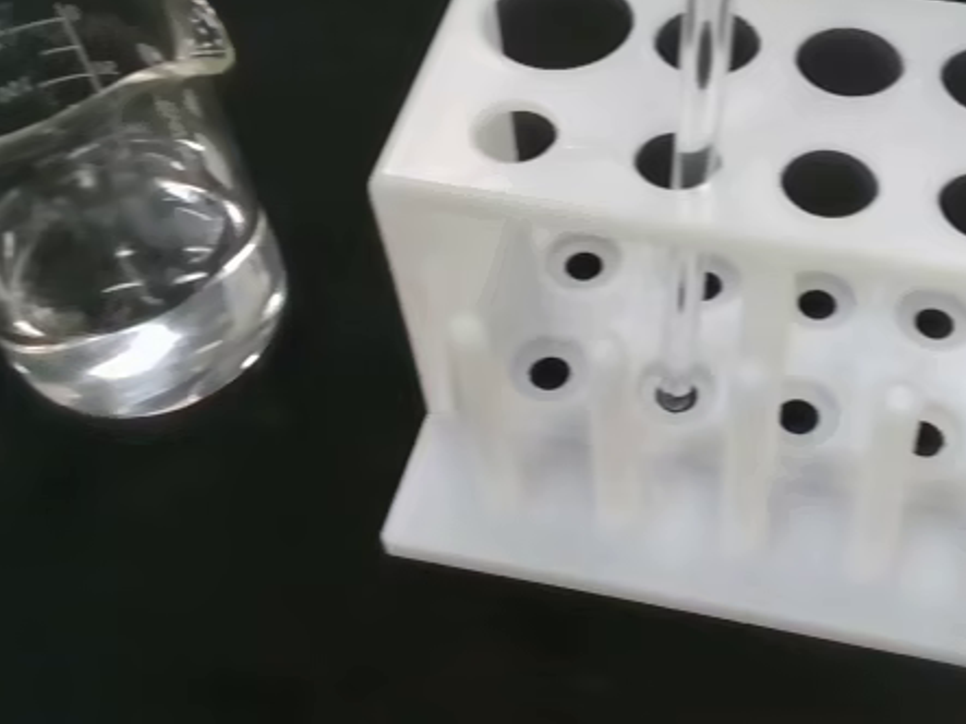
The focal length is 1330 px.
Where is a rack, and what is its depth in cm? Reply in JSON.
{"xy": [895, 334], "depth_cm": 32.0}
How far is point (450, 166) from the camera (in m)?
0.243
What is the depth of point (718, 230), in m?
0.234
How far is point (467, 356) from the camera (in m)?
0.246
